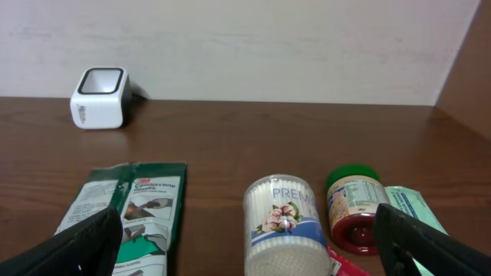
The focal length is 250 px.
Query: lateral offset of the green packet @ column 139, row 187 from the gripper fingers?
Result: Left 13.5 centimetres
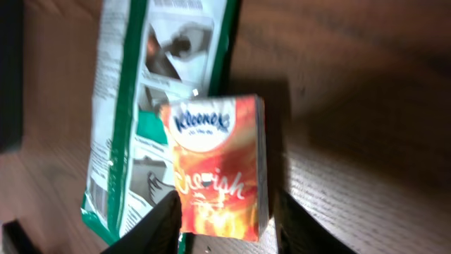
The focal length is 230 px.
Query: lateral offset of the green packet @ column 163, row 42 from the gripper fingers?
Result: Left 4.0 centimetres
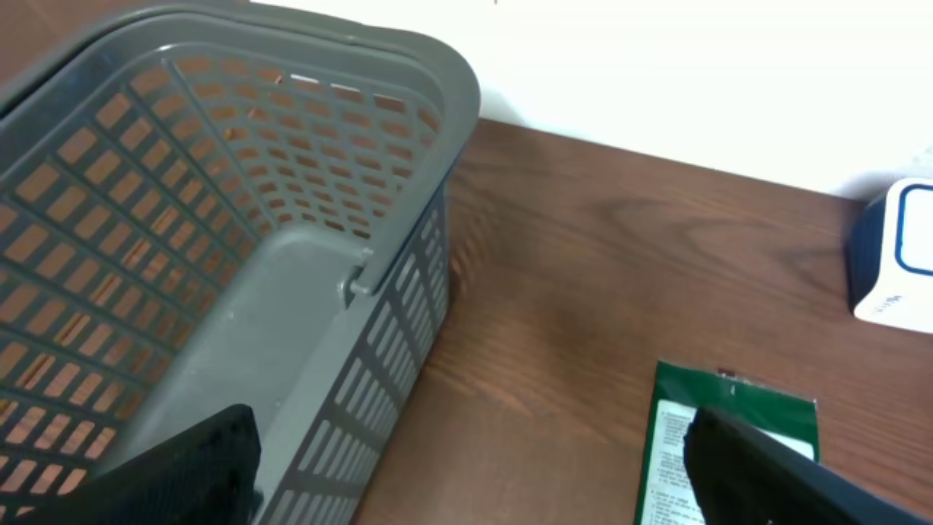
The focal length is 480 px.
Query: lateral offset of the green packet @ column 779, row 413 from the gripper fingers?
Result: Right 28.1 centimetres
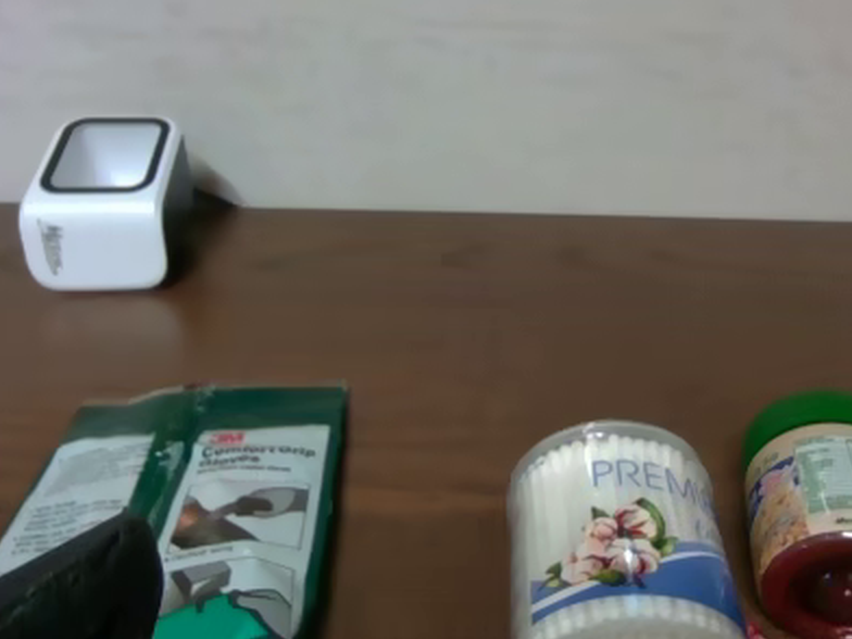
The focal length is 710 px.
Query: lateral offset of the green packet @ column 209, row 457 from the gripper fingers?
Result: Left 13.6 centimetres
